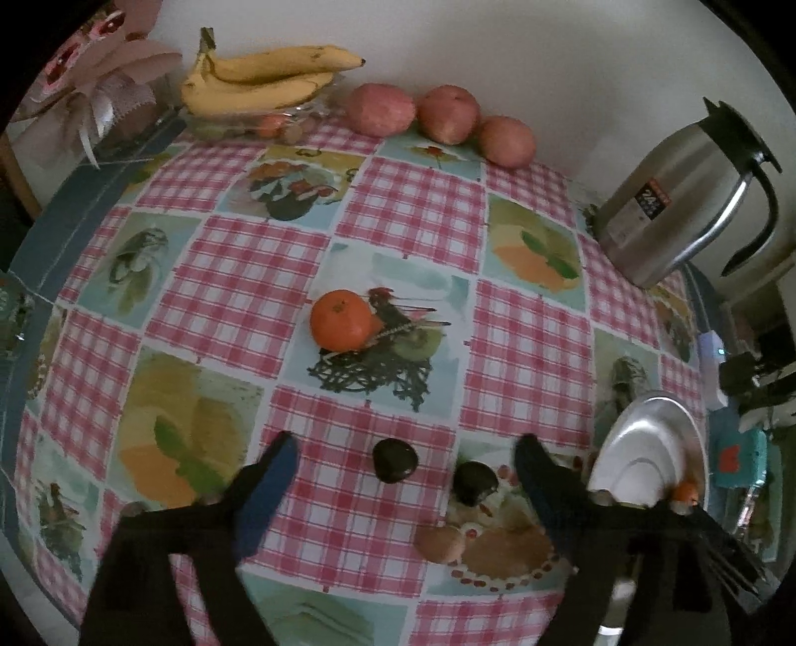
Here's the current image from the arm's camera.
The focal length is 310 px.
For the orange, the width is 4.0 cm.
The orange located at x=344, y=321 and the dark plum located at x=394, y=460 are 8.6 cm apart.
